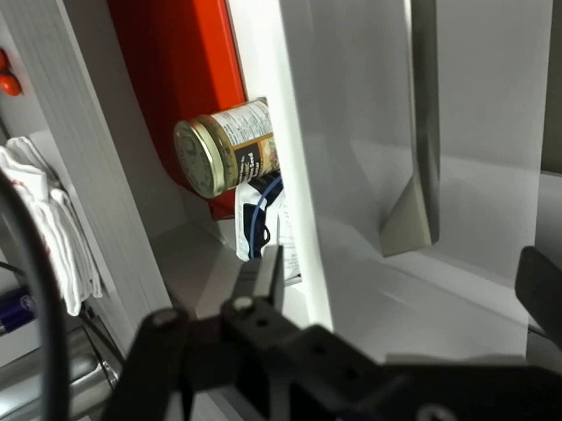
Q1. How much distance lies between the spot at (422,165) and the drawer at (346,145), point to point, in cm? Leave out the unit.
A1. 3.0

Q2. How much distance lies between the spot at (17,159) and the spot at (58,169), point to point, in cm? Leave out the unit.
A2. 12.5

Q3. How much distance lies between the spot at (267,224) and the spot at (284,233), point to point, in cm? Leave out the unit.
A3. 2.1

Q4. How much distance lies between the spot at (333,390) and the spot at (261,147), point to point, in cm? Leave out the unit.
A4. 31.9

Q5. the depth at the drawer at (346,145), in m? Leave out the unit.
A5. 0.166

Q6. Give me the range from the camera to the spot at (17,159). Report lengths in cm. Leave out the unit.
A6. 51.5

